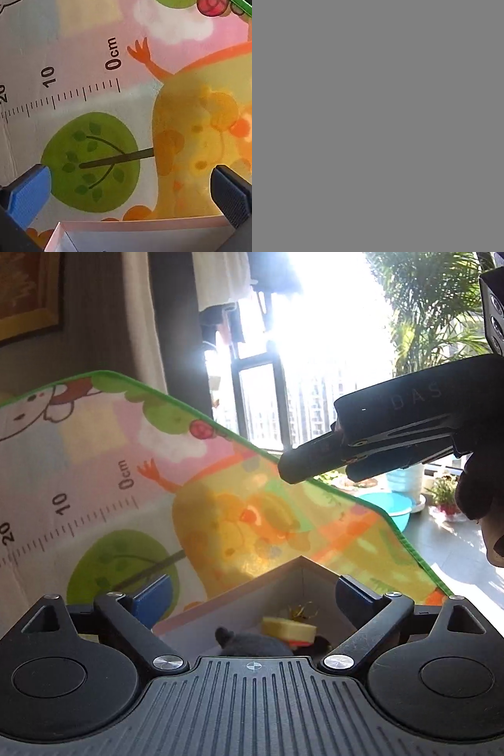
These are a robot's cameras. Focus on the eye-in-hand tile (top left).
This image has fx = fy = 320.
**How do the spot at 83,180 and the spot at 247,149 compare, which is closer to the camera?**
The spot at 247,149.

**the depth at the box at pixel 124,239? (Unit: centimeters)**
32.6 cm.

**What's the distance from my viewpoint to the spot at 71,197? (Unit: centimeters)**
45.4 cm.

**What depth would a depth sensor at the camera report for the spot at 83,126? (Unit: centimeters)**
45.3 cm.

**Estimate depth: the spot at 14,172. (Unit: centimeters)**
50.7 cm.

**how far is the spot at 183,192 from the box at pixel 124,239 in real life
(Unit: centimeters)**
10.0 cm.

